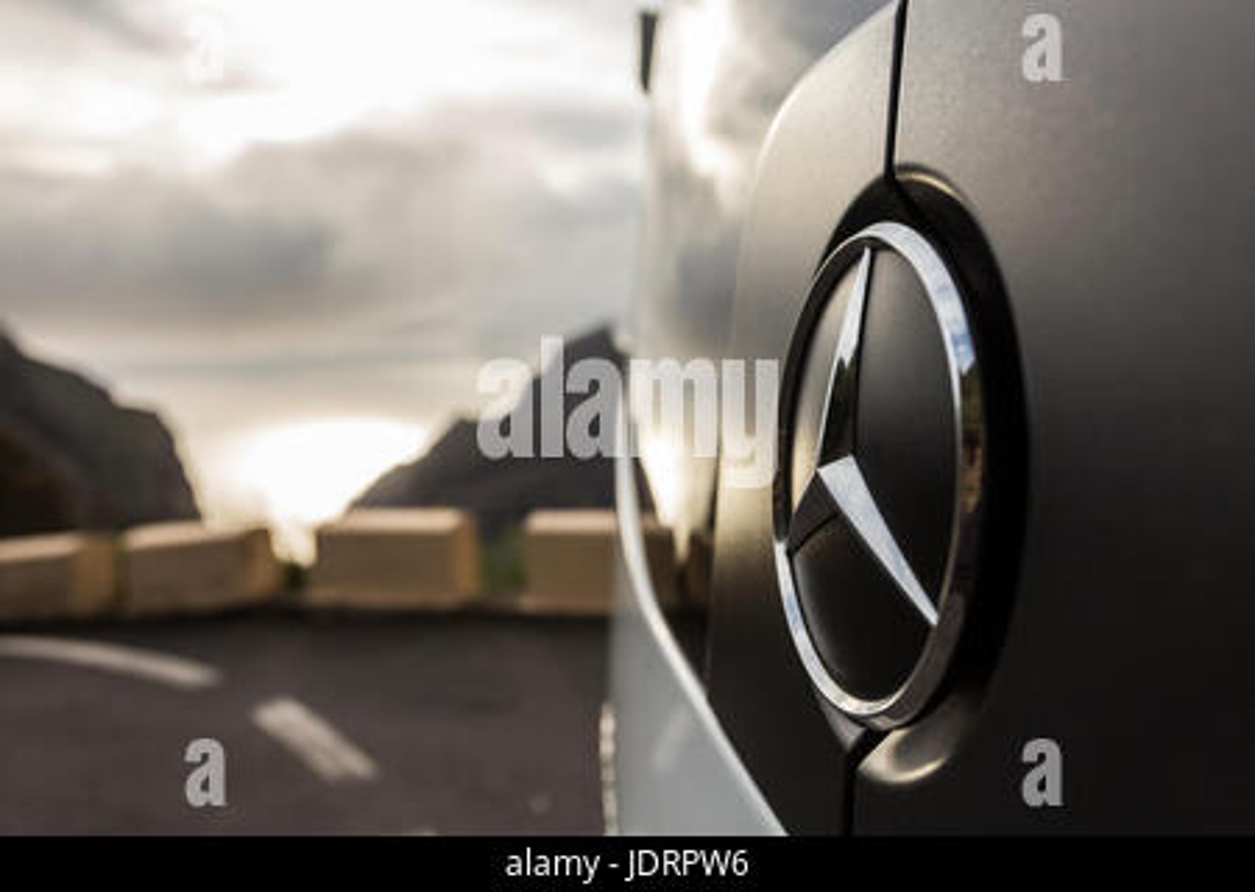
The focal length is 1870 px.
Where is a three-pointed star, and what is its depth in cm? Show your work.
Pixel: (843, 464)
Opposite edges: (863, 252), (927, 623)
Span in pixels = sqrt((927 - 863)^2 + (623 - 252)^2) = 376 px
Real span: about 12.8 cm
Distance = focal length * real span / span in pixels = 1870 * 12.8 / 376 = 63.7 cm
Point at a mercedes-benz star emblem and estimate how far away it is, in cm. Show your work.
Pixel: (857, 497)
Opposite edges: (874, 726), (879, 224)
Span in pixels = sqrt((879 - 874)^2 + (726 - 224)^2) = 502 px
Real span: about 16.8 cm
Distance = focal length * real span / span in pixels = 1870 * 16.8 / 502 = 62.6 cm
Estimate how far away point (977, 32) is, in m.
0.612
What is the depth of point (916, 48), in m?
0.627
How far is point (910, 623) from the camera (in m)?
0.617
